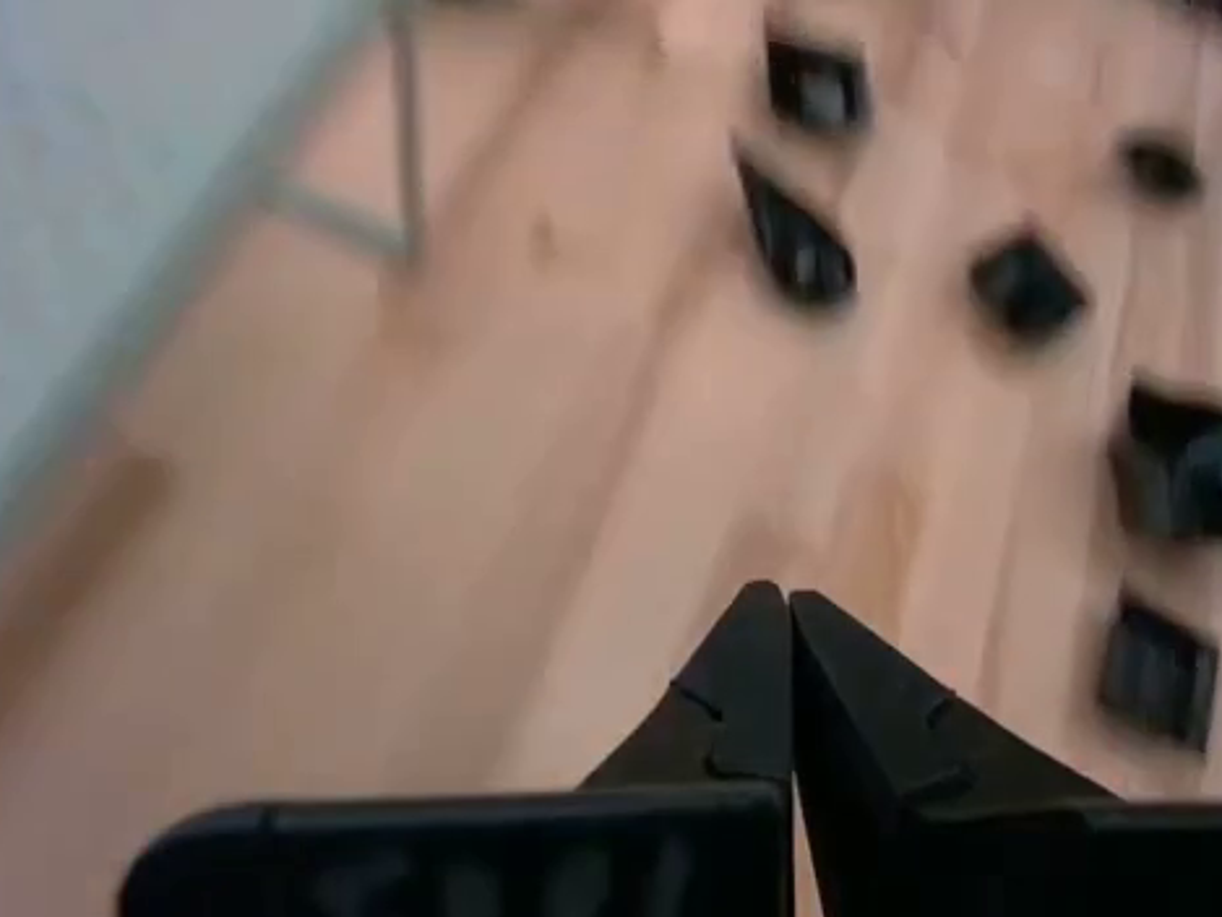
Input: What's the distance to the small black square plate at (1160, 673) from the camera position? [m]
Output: 0.366
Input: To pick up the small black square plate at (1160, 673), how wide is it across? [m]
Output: 0.052
